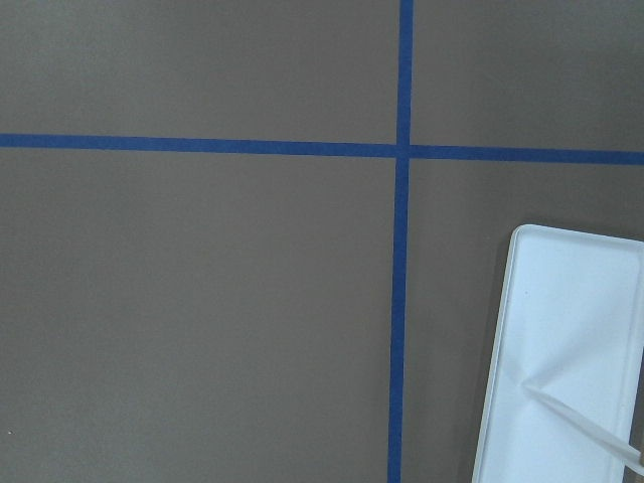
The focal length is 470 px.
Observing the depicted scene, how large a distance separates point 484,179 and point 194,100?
0.731ft

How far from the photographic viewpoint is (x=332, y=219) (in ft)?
1.141

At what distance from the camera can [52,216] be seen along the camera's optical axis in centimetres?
34.8

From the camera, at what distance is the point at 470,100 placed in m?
0.347

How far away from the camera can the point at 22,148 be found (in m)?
0.348

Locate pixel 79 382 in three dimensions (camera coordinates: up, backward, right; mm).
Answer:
(-104, -348, -181)

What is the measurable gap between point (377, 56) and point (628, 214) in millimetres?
220

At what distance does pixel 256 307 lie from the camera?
1.142 ft

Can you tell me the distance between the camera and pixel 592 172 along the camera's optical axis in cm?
34.7

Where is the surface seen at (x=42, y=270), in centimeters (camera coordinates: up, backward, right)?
(-1.9, -34.8, -20.8)

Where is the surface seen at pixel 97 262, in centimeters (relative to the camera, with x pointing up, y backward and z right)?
(-1.3, -34.8, -16.8)

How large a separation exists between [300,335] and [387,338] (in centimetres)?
6.5

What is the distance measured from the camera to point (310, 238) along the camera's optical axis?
34.8 cm

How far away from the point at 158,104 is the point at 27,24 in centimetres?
11.5

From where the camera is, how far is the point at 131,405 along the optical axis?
349 millimetres

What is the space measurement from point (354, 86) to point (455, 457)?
0.286m

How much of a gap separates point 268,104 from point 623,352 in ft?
1.050

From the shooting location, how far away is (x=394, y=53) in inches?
13.66
